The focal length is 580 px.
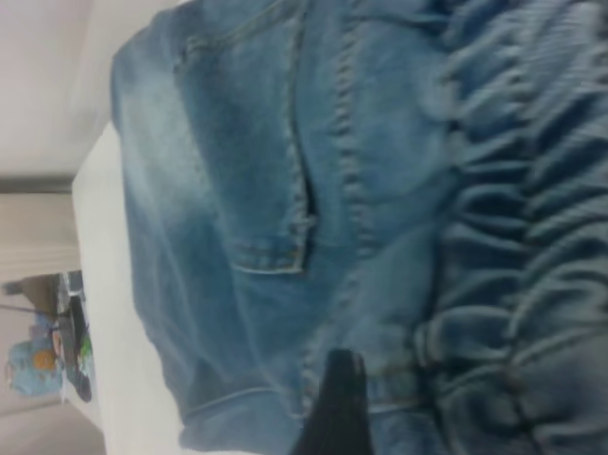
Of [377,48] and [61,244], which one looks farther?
[61,244]

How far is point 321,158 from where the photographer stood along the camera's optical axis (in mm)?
211

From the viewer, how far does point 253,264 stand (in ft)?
0.801

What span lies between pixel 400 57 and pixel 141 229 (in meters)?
0.285

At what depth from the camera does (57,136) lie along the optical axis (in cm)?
81.3

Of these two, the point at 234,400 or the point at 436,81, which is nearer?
the point at 436,81

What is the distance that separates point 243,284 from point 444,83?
0.139 m

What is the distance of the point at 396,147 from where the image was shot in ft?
0.537

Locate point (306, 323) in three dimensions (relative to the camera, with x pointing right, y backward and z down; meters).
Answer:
(0.001, -0.211, 0.035)

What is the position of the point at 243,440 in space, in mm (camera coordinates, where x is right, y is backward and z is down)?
(-32, -314, 114)

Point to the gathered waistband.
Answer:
[515, 238]

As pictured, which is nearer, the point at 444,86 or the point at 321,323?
the point at 444,86

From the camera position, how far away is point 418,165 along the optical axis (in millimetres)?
153

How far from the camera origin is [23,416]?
3066mm

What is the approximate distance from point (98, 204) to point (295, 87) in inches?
22.42

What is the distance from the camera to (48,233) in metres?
1.000

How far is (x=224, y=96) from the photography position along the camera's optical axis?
283mm

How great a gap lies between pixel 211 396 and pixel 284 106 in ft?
0.570
